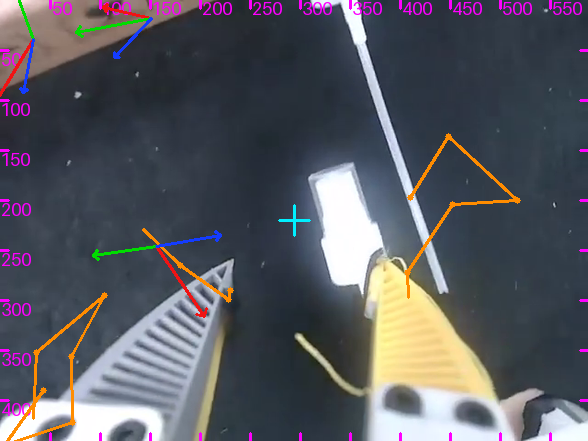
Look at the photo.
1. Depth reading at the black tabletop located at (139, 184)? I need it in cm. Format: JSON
{"value_cm": 16.3}
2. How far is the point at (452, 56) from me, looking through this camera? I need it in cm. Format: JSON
{"value_cm": 17.6}
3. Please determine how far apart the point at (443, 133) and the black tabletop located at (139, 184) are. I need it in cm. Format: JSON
{"value_cm": 12.8}
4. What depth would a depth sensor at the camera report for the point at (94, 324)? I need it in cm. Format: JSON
{"value_cm": 16.7}
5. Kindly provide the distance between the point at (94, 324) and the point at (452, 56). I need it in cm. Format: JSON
{"value_cm": 18.3}
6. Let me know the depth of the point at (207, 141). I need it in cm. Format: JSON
{"value_cm": 16.5}
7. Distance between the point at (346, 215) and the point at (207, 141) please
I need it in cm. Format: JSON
{"value_cm": 6.5}
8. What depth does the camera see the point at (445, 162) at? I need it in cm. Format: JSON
{"value_cm": 18.1}
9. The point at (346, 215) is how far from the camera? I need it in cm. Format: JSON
{"value_cm": 17.6}
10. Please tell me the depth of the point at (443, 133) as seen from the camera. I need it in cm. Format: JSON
{"value_cm": 18.0}
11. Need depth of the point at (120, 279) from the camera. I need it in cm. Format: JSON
{"value_cm": 16.7}
